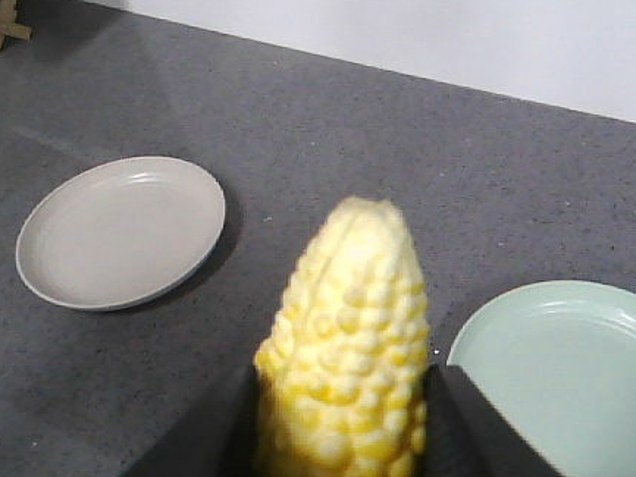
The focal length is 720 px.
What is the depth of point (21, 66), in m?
0.941
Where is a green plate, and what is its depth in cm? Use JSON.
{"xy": [594, 399], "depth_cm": 52.8}
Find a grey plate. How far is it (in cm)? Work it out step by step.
Pixel: (121, 232)
Edges: (21, 276), (222, 192)
Apparent size = sqrt((222 - 21)^2 + (276 - 192)^2) = 218 px
Actual size: about 19.9 cm
Depth = focal length * actual size / apparent size = 720 * 19.9 / 218 = 65.7 cm
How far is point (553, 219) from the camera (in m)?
0.667
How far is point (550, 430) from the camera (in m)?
0.515
